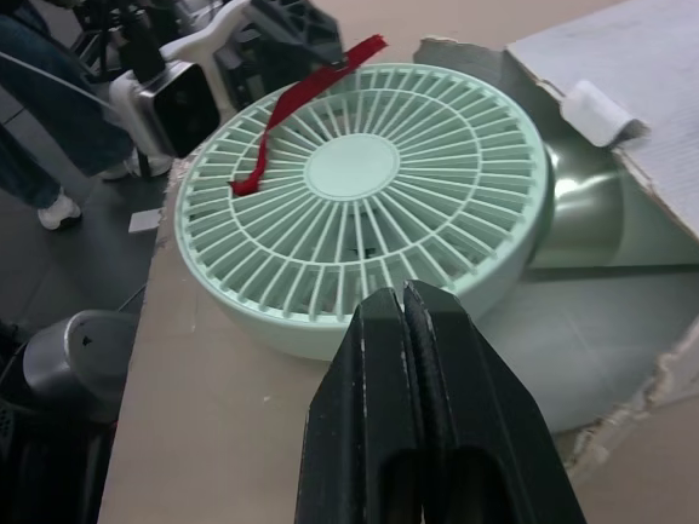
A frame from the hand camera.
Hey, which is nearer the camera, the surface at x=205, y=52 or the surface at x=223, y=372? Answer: surface at x=223, y=372
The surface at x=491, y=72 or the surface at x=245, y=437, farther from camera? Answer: surface at x=491, y=72
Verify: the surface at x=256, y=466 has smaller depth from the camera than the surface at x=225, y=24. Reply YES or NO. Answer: YES.
